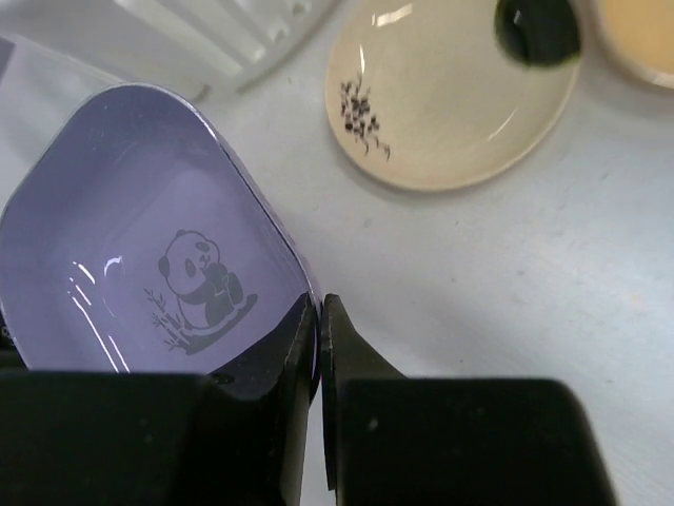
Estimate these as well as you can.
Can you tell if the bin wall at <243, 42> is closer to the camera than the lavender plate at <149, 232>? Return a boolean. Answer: false
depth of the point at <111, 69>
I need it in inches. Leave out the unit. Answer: 10.6
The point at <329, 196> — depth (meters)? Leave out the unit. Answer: 0.286
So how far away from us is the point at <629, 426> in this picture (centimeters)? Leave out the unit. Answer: 21.1
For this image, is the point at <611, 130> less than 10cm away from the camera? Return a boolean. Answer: false
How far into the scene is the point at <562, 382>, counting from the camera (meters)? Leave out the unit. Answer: 0.224
